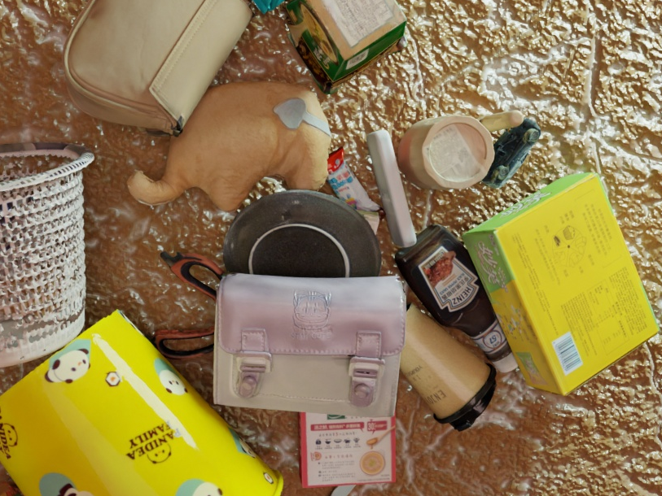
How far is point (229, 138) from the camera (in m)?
0.777
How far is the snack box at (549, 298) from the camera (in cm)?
86.1
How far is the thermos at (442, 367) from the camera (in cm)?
87.1
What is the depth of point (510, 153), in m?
0.852
